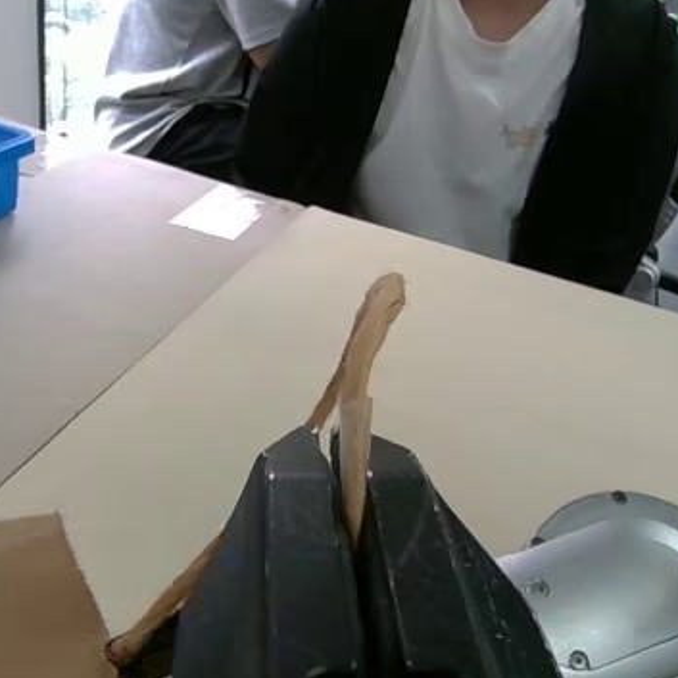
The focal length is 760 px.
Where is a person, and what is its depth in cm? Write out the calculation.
Location: (496, 87)
Endpoints: (284, 33), (676, 144)
Apparent size = √((676 − 284)² + (144 − 33)²) = 407 px
True size ≈ 46.9 cm
Distance = focal length × true size / apparent size = 760 × 46.9 / 407 = 87.6 cm
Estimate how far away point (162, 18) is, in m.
1.385
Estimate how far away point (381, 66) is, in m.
0.867
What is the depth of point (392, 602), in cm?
6.4
